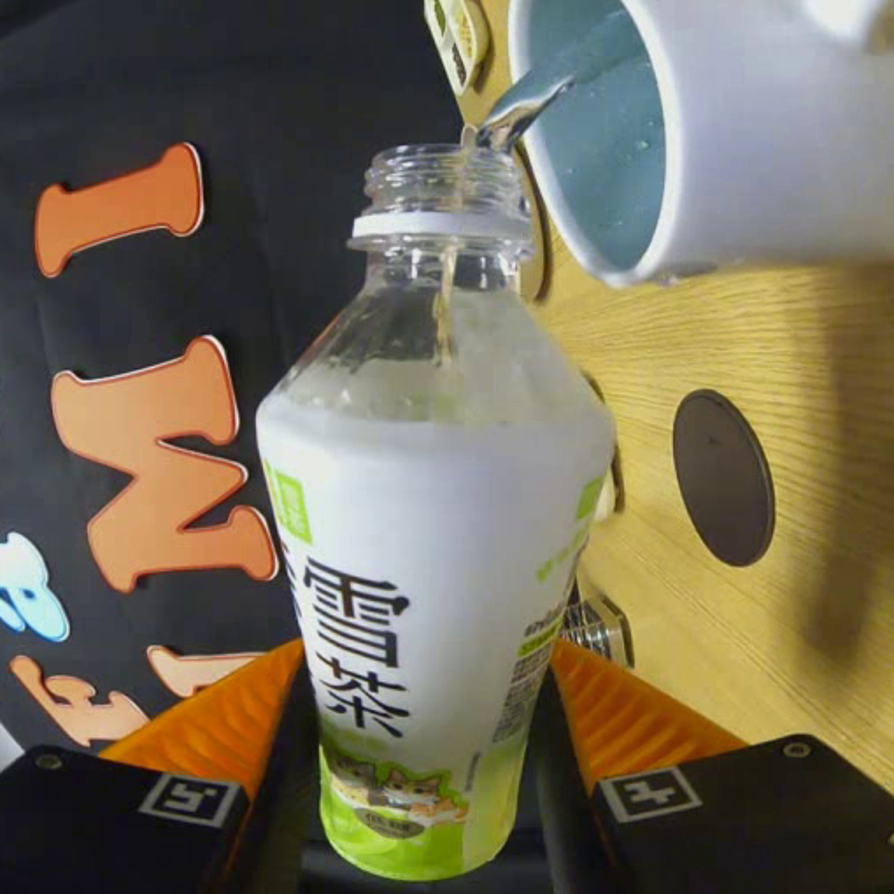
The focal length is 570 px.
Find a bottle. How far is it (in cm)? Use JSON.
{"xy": [435, 433], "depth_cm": 7.6}
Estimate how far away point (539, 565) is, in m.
0.085
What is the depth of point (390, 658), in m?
0.088
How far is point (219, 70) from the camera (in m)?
0.680
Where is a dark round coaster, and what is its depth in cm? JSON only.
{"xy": [724, 477], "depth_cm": 26.3}
